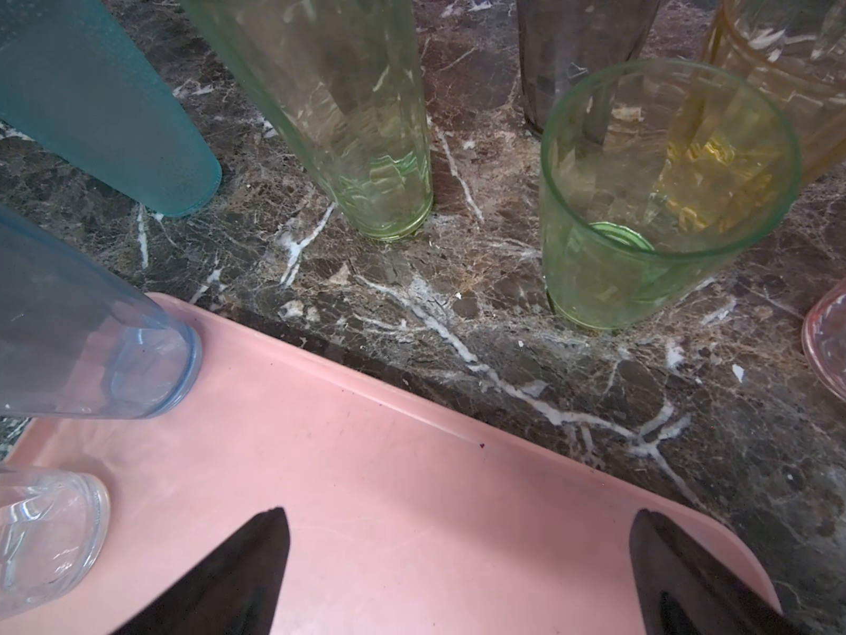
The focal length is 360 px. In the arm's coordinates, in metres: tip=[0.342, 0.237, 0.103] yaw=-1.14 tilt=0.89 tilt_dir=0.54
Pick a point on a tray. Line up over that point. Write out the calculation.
Tray: at (455, 530)
Spot straight below the gripper: (477, 515)
Error right in the picture ≈ -0.011 m
Error up in the picture ≈ -0.006 m
Picture right, in the arm's axes = (cos(yaw), sin(yaw)) = (cos(-1.14), sin(-1.14)) = (0.418, -0.909)
Picture up, in the arm's axes = (-sin(yaw), cos(yaw)) = (0.909, 0.418)
Move = error right × picture right + error up × picture up = -0.011 × (0.418, -0.909) + (-0.006) × (0.909, 0.418) = (-0.010, 0.007) m
Target = tip + move = (0.342, 0.237) + (-0.010, 0.007) = (0.332, 0.244) m
Length of the move = √((-0.010)² + 0.007²) = 0.012 m
Already lined up (within 0.02 m)? 0.012 < 0.02, so yes
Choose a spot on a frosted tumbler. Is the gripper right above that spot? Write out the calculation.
Frosted tumbler: at (49, 62)
Spot straight below the gripper: (477, 515)
Error right in the picture ≈ -0.187 m
Error up in the picture ≈ 0.186 m
Picture right, in the arm's axes = (cos(yaw), sin(yaw)) = (cos(-1.14), sin(-1.14)) = (0.418, -0.909)
Picture up, in the arm's axes = (-sin(yaw), cos(yaw)) = (0.909, 0.418)
Move = error right × picture right + error up × picture up = -0.187 × (0.418, -0.909) + 0.186 × (0.909, 0.418) = (0.091, 0.248) m
Target = tip + move = (0.342, 0.237) + (0.091, 0.248) = (0.433, 0.485) m
Length of the move = √(0.091² + 0.248²) = 0.264 m
Lined up (within 0.02 m)? 0.264 ≥ 0.02, so no
